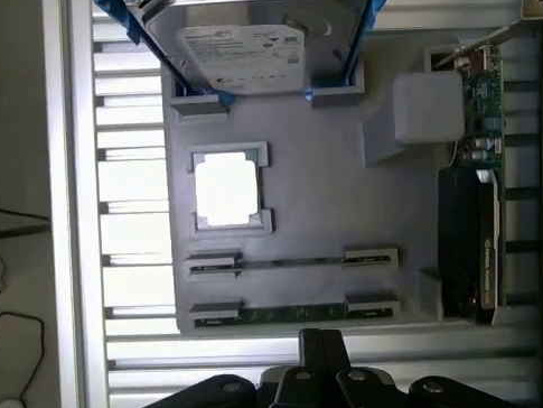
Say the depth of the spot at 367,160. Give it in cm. The depth is 30.5cm.
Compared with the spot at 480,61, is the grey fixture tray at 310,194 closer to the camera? no
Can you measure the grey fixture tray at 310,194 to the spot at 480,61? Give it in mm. The distance is about 138mm.
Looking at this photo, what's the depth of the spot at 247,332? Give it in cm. Roughly 33.2cm from the viewpoint.
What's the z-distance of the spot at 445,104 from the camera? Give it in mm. Estimated at 177mm.
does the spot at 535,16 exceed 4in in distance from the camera yes
